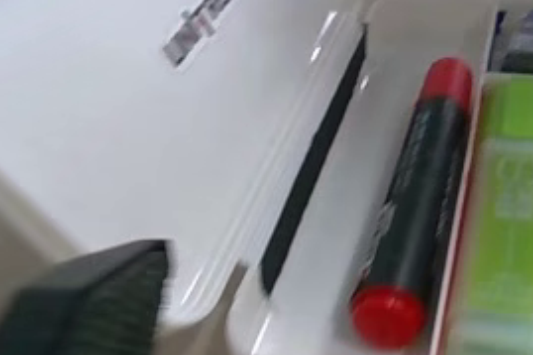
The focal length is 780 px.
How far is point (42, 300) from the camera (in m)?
0.08
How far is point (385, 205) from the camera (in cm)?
20.1
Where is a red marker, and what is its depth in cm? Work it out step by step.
Position in the image: (409, 203)
Edges: (388, 195), (452, 215)
Size in the image = sqrt((452 - 388)^2 + (215 - 195)^2) = 67 px
True size ≈ 1.7 cm
Distance from the camera = focal length * true size / size in the image = 780 * 1.7 / 67 = 19.8 cm
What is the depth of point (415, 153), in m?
0.21
